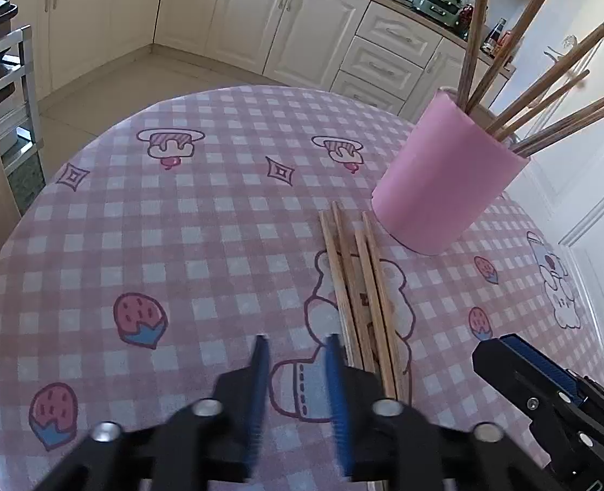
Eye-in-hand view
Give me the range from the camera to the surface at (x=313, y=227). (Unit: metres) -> 0.23 m
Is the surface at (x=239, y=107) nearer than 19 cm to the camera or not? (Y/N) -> N
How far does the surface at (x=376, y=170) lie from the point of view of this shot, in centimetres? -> 30 cm
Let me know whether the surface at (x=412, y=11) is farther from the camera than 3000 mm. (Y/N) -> N
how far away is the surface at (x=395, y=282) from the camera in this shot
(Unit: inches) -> 9 in
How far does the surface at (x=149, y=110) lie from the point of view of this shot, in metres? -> 0.25 m
